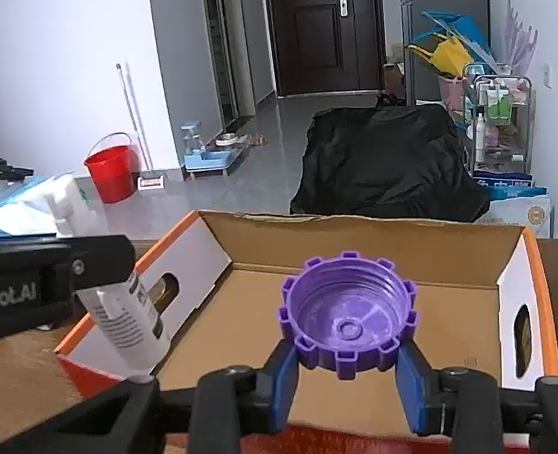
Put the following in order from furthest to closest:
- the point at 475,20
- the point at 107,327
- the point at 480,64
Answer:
1. the point at 475,20
2. the point at 480,64
3. the point at 107,327

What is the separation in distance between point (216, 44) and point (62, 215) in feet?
12.163

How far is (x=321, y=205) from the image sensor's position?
1.347m

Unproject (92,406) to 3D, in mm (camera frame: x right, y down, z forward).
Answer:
(-38, 35, 79)

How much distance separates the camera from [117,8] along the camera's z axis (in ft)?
8.068

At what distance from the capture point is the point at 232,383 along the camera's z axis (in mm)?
93

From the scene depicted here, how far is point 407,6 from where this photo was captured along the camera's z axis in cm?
251.7

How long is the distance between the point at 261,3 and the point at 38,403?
4.653 metres

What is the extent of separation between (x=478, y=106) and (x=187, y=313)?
1.687m

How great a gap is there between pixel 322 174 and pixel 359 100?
3.048 metres

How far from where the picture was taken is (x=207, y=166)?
2.904 meters

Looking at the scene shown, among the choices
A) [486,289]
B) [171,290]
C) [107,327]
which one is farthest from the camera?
[171,290]

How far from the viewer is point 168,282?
1.403 feet

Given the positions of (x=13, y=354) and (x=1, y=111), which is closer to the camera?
(x=13, y=354)

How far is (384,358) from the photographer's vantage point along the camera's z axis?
13.7 cm

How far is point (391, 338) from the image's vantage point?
0.138 m

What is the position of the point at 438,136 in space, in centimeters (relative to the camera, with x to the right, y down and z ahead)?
(51.0, -29.6, 136.8)

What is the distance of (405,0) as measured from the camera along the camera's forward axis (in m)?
2.507

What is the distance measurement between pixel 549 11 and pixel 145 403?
5.924ft

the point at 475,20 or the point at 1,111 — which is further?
the point at 1,111

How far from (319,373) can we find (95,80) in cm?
291.0

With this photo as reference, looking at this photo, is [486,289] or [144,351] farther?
[486,289]

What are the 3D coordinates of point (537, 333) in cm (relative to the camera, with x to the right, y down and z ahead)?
(16.8, 7.0, 25.4)
